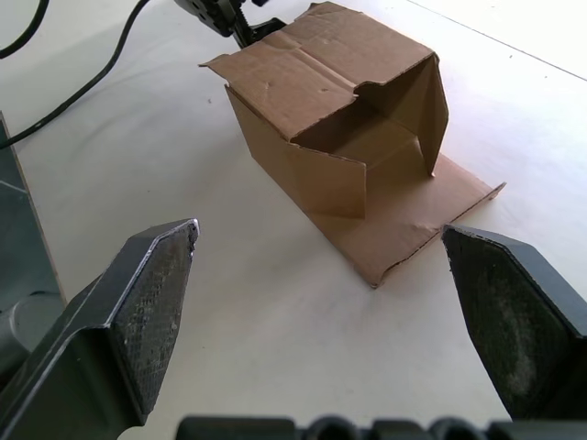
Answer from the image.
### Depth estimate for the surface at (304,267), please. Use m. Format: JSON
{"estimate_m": 0.206}

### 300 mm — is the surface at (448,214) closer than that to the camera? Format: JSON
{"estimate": true}

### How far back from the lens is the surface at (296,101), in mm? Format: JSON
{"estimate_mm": 189}

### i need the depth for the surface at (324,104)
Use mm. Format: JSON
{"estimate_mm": 185}

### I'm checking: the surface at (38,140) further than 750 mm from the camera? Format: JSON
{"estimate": false}

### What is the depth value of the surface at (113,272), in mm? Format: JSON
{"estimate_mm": 66}

